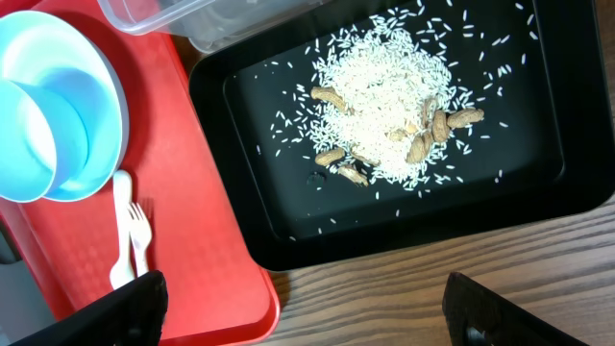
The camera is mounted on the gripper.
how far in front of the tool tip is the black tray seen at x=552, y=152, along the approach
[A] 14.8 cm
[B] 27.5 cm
A
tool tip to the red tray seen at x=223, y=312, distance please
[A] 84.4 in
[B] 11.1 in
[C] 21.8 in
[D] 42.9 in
B
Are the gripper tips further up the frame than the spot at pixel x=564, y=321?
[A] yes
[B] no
A
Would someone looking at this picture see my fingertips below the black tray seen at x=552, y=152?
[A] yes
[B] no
A
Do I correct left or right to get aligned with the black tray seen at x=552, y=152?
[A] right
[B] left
A
